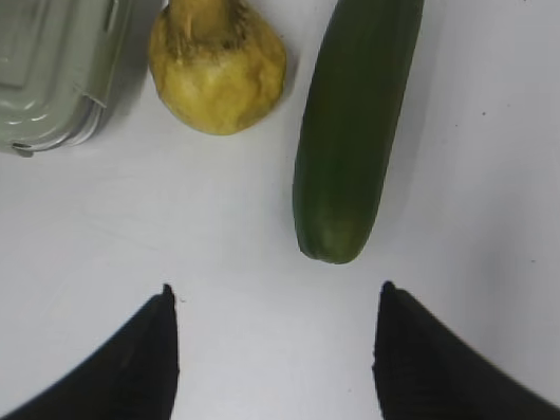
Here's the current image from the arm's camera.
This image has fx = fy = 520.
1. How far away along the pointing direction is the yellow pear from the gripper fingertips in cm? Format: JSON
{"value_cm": 13.8}
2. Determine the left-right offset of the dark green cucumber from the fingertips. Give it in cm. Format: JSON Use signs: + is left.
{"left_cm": -4.3}
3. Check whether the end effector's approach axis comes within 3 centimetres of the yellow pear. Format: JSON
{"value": false}
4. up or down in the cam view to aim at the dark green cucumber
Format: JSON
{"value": "up"}
